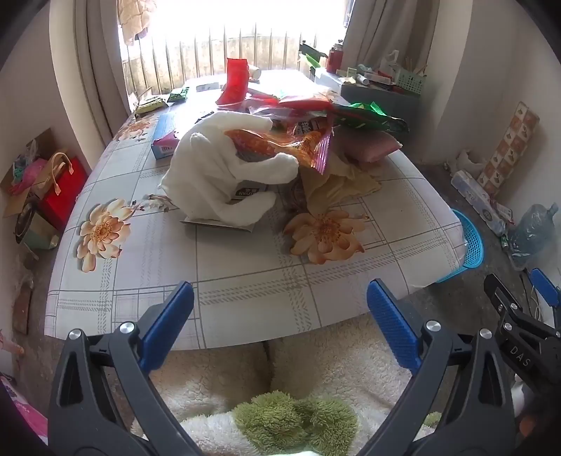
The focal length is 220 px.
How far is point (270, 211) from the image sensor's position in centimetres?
24.1

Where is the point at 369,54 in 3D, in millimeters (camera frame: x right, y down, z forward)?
(548, -1057, 955)

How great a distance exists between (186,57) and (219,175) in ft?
7.51

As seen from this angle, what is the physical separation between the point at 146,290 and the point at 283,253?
0.14 meters

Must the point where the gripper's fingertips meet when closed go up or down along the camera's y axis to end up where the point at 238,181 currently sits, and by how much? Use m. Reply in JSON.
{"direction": "up", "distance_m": 0.076}

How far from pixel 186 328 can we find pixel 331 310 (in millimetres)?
128

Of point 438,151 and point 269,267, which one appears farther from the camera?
point 438,151

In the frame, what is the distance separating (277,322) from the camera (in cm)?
16.7

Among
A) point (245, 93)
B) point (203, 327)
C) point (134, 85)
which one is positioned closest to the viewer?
point (203, 327)

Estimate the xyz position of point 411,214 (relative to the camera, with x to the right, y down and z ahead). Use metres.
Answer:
(0.170, -0.012, 0.248)

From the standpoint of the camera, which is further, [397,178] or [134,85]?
[134,85]

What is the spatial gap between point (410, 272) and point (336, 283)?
88 mm

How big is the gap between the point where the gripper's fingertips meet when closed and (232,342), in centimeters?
7.9

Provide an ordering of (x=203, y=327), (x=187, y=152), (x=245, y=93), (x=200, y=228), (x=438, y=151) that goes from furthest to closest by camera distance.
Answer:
(x=438, y=151) → (x=245, y=93) → (x=200, y=228) → (x=187, y=152) → (x=203, y=327)

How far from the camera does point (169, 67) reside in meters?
1.55

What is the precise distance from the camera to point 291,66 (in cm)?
182.1

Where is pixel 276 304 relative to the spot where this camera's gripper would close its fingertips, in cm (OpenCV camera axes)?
(-0.5, 3.5, 4.6)

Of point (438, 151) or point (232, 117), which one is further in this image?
point (438, 151)

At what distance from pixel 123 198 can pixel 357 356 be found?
13.63 inches

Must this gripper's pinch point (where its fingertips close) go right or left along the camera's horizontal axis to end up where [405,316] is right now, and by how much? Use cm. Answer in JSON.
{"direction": "right", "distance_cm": 5.1}

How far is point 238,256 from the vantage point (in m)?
0.20

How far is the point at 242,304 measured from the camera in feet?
0.57

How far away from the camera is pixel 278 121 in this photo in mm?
261

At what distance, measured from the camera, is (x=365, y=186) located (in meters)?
0.26

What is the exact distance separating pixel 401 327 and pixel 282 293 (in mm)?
126

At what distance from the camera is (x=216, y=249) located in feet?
0.68

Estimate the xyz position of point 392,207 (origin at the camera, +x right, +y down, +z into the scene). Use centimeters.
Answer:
(14.3, -2.2, 25.5)
